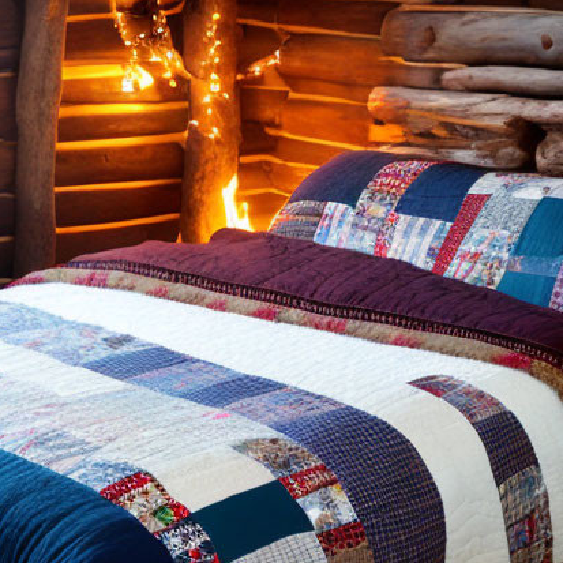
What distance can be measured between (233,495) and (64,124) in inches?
111

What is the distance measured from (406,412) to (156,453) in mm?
611

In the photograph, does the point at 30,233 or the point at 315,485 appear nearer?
the point at 315,485

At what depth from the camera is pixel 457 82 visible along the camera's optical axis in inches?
192

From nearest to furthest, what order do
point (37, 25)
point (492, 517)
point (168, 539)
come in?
point (168, 539)
point (492, 517)
point (37, 25)

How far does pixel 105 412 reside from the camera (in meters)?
3.05

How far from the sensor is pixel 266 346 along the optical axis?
11.8 ft

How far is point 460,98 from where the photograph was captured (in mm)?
4779

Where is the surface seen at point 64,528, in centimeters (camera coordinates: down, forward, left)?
(45, 259, 39)

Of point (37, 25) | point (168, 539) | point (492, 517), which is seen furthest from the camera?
point (37, 25)

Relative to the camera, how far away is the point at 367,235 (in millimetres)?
4358

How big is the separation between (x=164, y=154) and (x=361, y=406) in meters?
2.64

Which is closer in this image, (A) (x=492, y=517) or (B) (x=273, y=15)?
(A) (x=492, y=517)

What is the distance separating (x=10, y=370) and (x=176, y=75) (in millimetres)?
2381

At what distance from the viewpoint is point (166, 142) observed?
558 cm

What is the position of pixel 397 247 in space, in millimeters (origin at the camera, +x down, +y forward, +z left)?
(-104, 4272, -353)

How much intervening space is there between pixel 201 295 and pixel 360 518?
1340 millimetres

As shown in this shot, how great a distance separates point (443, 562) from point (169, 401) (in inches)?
27.1

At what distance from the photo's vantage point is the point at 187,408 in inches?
121

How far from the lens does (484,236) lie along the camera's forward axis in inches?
162

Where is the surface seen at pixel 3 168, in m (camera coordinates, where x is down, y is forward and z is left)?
(-0.41, 5.13, 1.01)

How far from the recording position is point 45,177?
504 cm

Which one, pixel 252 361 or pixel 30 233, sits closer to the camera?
pixel 252 361
